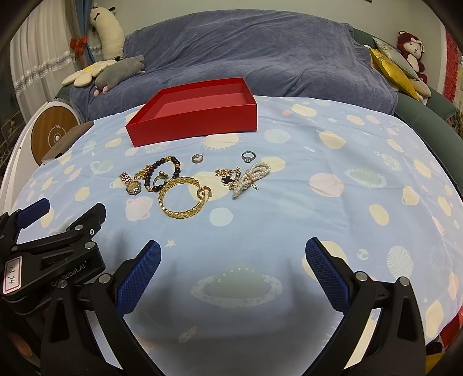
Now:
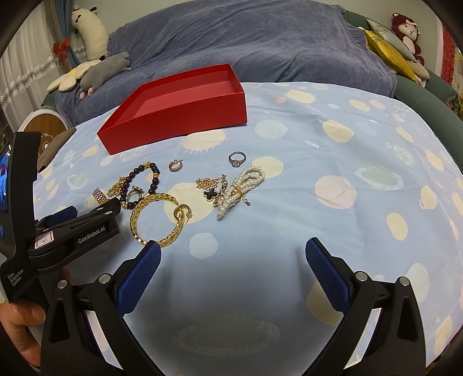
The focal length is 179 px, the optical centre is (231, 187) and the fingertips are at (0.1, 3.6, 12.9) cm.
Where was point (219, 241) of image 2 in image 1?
[234, 213]
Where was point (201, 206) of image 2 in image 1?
[219, 188]
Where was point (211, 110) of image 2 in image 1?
[228, 116]
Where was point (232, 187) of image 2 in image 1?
[245, 175]
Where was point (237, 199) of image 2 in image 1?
[249, 184]
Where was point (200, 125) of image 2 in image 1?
[217, 128]
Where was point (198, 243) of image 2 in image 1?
[216, 215]
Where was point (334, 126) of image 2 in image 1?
[329, 136]
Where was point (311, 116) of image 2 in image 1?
[311, 127]
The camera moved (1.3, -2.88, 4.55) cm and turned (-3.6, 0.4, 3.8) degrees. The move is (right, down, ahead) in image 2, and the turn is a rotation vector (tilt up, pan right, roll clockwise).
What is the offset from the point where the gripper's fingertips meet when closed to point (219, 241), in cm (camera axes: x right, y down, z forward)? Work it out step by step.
In image 1: (234, 213)
Lens distortion: small
Without the rotation = (234, 213) rotated by (3.6, -0.4, -3.8) degrees = (234, 201)
Shift in y = 201 - 241 = -40 px
Pixels from centre = 201 - 187 = 14 px
Depth = (focal length * move down - pixels from centre * move ahead) / shift = (179 * (-2.88) - 14 * 4.55) / (-40) = (-515.52 - 63.7) / (-40) = -579.22 / (-40) = 14.5 cm
Right of the camera ~ -1.1 cm
Down from the camera ~ 4.5 cm
Offset = (right, down, depth) - fingertips = (-1.1, 4.5, 14.5) - (0.1, 3.6, 12.9) = (-1.2, 0.9, 1.6) cm
Between the fingers? maybe
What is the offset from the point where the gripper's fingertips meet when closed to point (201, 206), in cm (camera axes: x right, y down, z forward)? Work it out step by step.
In image 1: (219, 188)
Lens distortion: small
Without the rotation = (219, 188) rotated by (3.6, -0.4, -3.8) degrees = (217, 178)
Shift in y = 178 - 206 = -28 px
Pixels from centre = 178 - 187 = -9 px
Depth = (focal length * move down - pixels from centre * move ahead) / shift = (179 * (-2.88) - (-9) * 4.55) / (-28) = (-515.52 - (-40.95)) / (-28) = -474.57 / (-28) = 16.9 cm
Right of the camera = (x - centre x) * depth / focal length = (201 - 231) * 16.9 / 179 = -2.8 cm
Down from the camera = (y - centre y) * depth / focal length = (206 - 187) * 16.9 / 179 = 1.8 cm
Offset = (right, down, depth) - fingertips = (-2.8, 1.8, 16.9) - (0.1, 3.6, 12.9) = (-2.9, -1.8, 4.0) cm
Between the fingers? no
